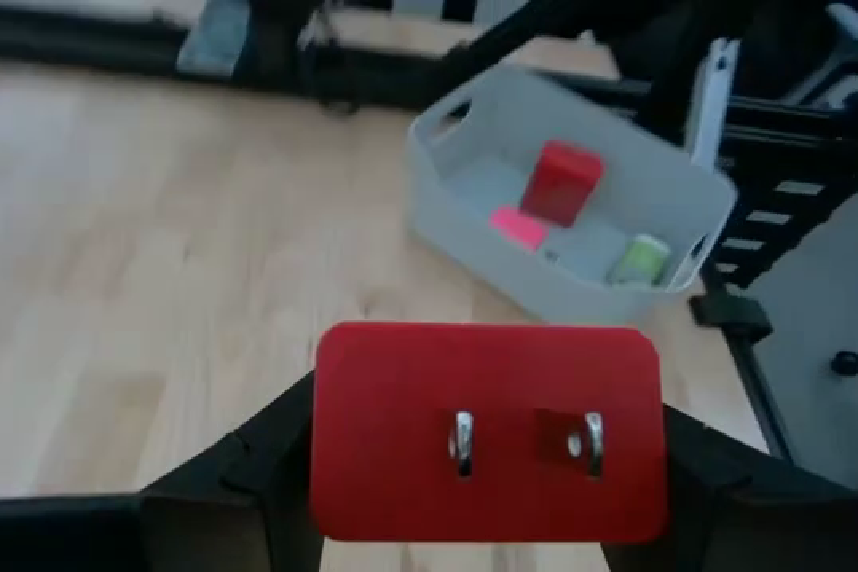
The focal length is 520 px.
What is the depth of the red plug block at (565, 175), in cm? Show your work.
True span: about 5.5 cm
Edges: (550, 220), (576, 148)
Span in the image = sqrt((576 - 550)^2 + (220 - 148)^2) = 77 px
Depth = focal length * true span / span in the image = 520 * 5.5 / 77 = 37.1 cm
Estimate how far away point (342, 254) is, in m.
0.367
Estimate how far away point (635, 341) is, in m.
0.068
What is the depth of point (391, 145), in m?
0.446
